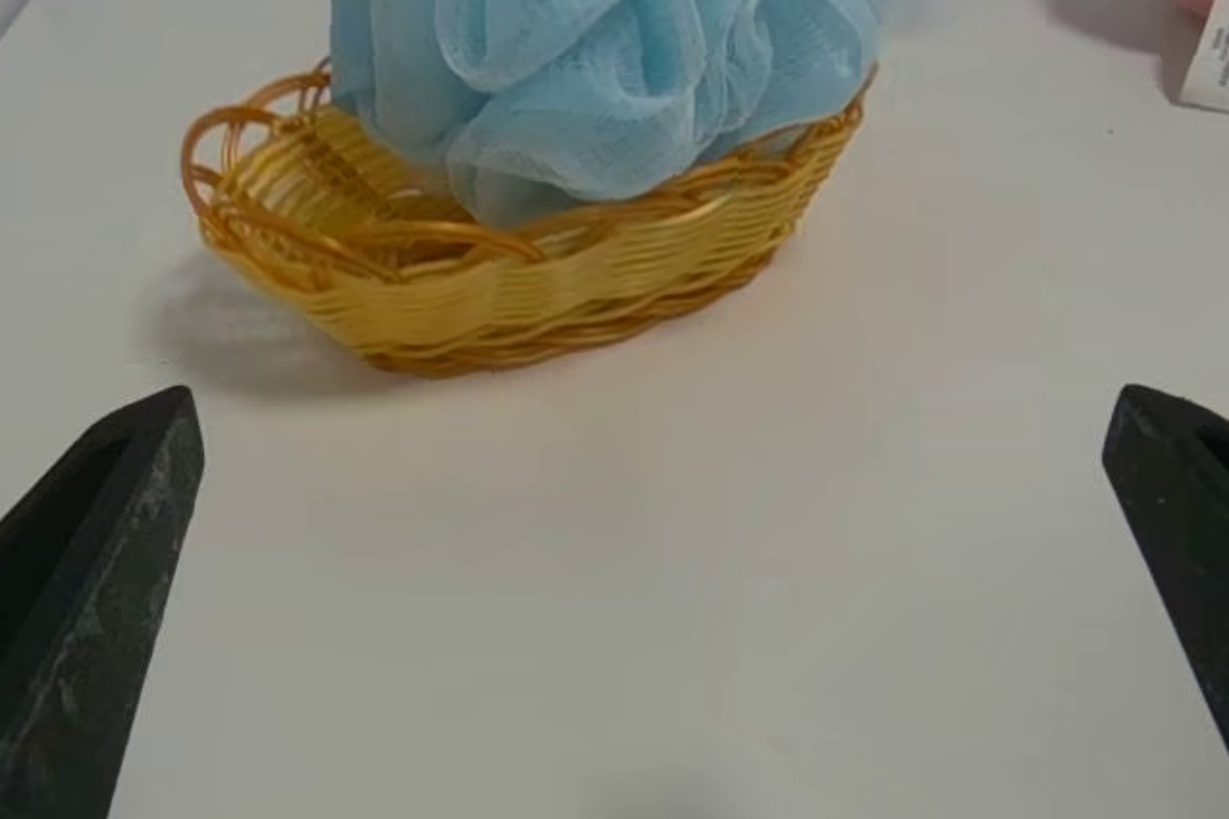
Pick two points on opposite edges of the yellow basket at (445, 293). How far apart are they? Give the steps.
Physical size: about 14.5 cm
Edge pixels: (197, 212), (782, 242)
Size in pixels = sqrt((782 - 197)^2 + (242 - 212)^2) = 586 px
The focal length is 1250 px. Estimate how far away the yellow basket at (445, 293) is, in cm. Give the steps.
Distance from the camera = focal length * physical size / size in pixels = 1250 * 14.5 / 586 = 30.9 cm
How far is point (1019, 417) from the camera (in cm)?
28.3
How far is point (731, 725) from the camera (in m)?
0.23
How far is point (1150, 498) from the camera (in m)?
0.12
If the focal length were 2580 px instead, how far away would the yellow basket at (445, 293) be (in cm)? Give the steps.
Distance from the camera = focal length * physical size / size in pixels = 2580 * 14.5 / 586 = 63.8 cm
